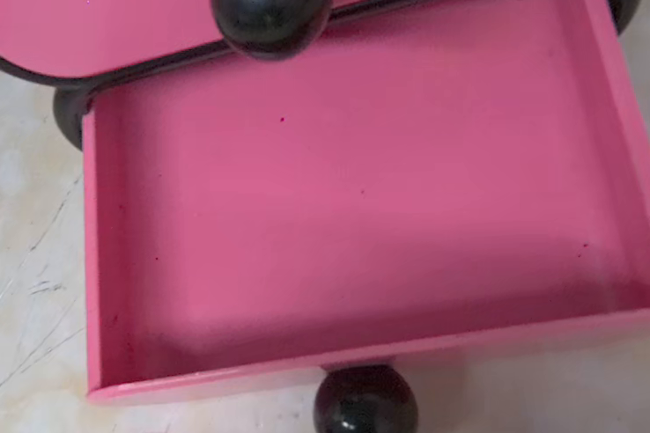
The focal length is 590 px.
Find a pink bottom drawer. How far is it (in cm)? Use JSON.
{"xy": [399, 194], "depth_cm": 20.9}
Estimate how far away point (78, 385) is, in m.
0.241
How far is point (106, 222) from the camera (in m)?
0.216
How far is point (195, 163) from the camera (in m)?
0.235
